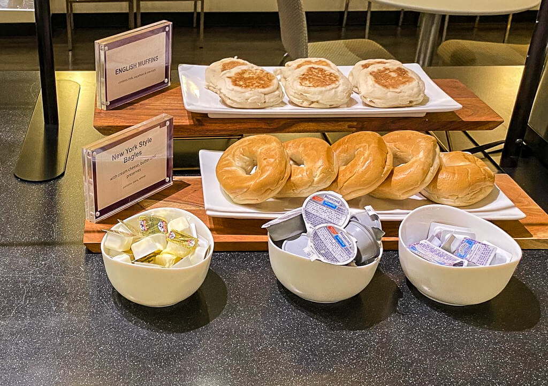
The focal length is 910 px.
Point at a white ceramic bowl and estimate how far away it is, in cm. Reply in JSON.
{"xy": [455, 276], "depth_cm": 108.6}
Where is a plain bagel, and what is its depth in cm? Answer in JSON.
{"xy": [460, 180], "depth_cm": 123.6}
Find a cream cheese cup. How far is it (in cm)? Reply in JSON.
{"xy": [331, 245], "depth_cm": 106.7}
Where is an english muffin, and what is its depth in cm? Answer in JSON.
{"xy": [249, 88], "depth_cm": 141.3}
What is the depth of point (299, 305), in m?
1.137
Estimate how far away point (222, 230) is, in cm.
123.5
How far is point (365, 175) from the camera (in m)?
1.206
